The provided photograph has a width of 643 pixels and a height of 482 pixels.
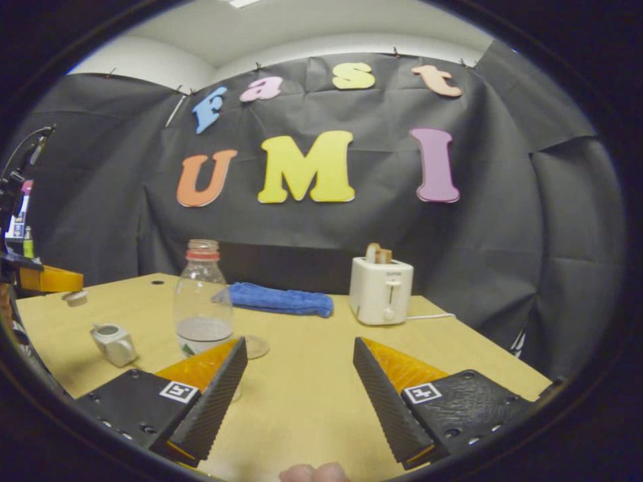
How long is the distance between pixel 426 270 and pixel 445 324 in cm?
24.7

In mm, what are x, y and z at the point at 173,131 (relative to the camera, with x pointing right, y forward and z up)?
(-947, 981, 832)

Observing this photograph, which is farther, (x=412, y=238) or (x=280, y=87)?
(x=280, y=87)

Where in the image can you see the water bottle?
(202,301)

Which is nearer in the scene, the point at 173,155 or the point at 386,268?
the point at 386,268

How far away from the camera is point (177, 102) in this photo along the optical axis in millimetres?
1031

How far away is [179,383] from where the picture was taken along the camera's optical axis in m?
0.06

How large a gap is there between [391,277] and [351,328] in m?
0.16

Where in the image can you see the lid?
[74, 297]

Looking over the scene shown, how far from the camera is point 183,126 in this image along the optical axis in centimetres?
96.5

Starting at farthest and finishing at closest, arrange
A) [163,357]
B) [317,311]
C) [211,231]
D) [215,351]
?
[211,231]
[317,311]
[163,357]
[215,351]

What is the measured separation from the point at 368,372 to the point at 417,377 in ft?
0.11

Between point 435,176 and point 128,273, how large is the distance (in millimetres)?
1536

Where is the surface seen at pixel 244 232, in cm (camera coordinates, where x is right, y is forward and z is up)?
(-28.0, 75.2, 3.6)

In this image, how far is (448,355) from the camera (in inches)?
11.48

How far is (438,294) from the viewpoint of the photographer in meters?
0.63

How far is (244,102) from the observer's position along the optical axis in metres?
0.86

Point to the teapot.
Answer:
(114, 343)

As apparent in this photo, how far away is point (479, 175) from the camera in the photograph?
56.2 centimetres

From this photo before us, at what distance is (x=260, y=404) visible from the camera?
0.604 feet
